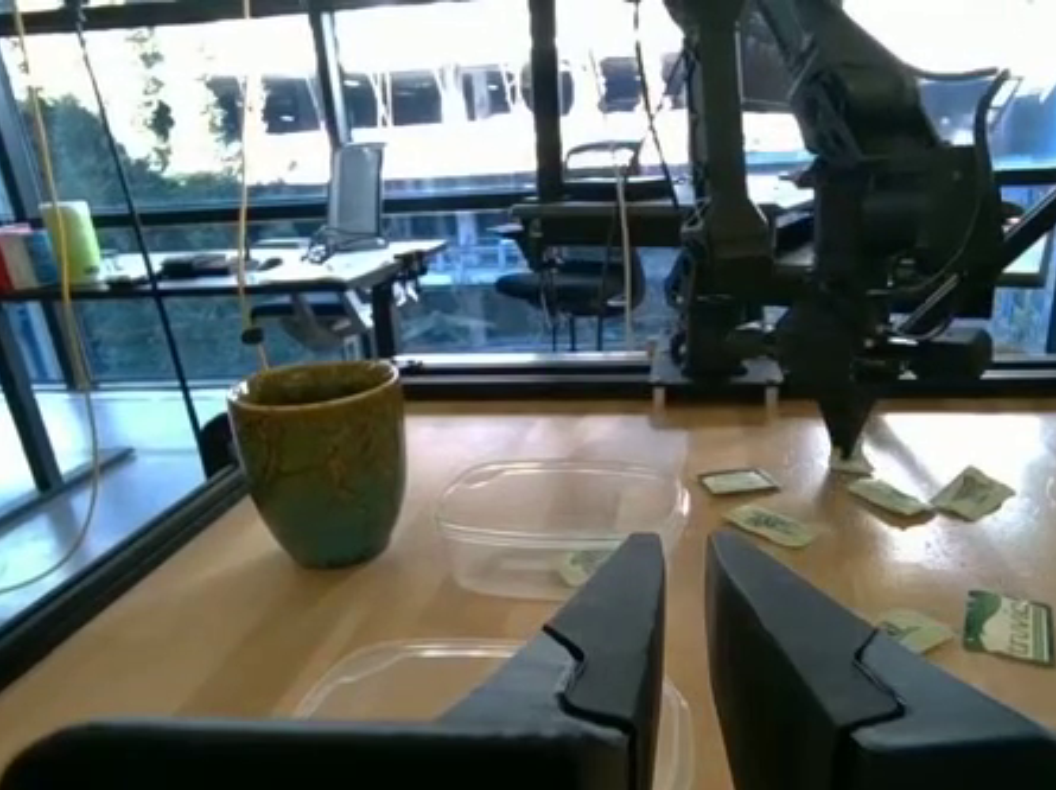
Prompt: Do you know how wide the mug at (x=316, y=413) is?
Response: 9.0 cm.

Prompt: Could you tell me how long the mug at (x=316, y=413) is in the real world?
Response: 13.1 cm.

